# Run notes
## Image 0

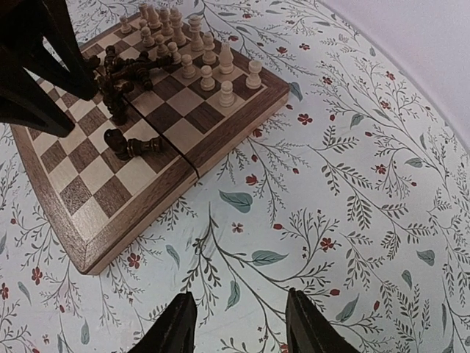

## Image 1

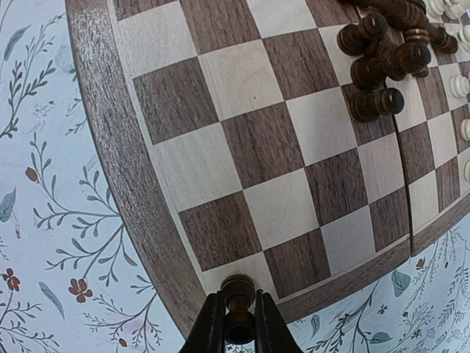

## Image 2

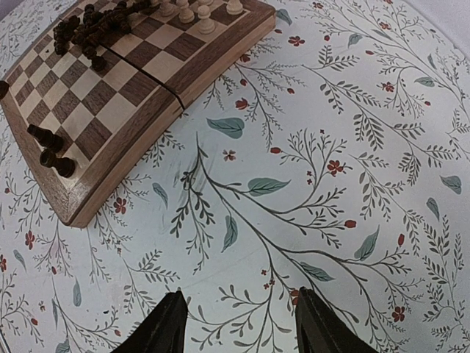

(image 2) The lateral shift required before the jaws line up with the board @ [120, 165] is 3.7 in to the left.
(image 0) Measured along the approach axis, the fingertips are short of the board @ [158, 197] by 4.7 in.
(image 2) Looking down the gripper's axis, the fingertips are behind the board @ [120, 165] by 4.4 in.
